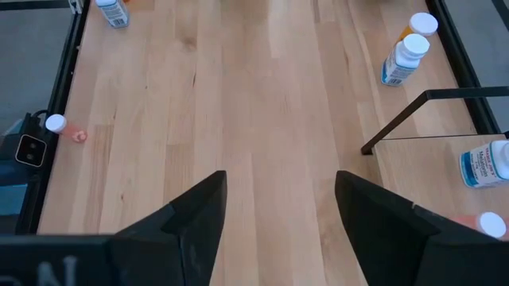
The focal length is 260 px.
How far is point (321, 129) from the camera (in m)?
0.44
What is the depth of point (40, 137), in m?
0.41
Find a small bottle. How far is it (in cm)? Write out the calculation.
Position in the image: (402, 63)
Endpoints: (391, 52), (415, 68)
Apparent size = sqrt((415 - 391)^2 + (68 - 52)^2) = 29 px
True size: about 4.7 cm
Distance = focal length * true size / apparent size = 260 * 4.7 / 29 = 42.1 cm
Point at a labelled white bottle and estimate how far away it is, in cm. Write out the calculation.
Position in the image: (483, 162)
Endpoints: (484, 145), (484, 187)
Apparent size = 187 - 145 = 42 px
True size: about 5.4 cm
Distance = focal length * true size / apparent size = 260 * 5.4 / 42 = 33.4 cm
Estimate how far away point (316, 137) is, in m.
0.43
